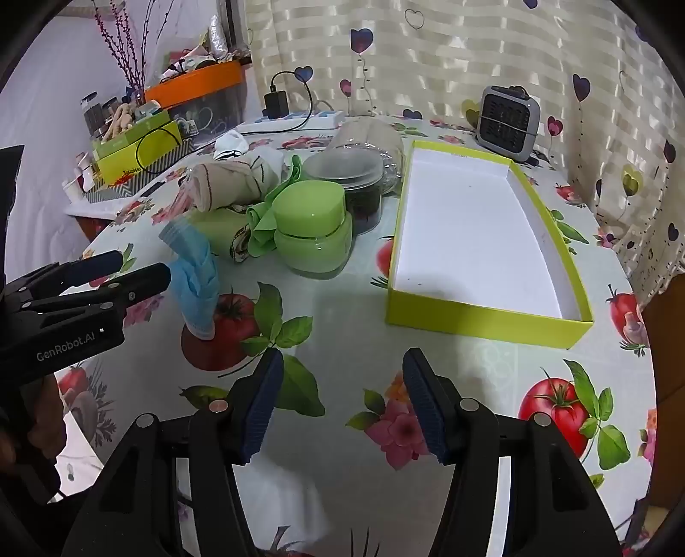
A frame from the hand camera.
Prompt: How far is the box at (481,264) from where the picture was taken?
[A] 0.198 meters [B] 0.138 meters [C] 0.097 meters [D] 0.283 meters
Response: A

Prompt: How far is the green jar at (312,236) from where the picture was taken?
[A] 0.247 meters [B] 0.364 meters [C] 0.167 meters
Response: C

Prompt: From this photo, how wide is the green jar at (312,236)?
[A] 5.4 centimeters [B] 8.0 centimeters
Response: A

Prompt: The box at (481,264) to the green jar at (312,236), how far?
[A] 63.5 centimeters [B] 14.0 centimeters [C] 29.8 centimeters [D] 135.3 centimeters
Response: B

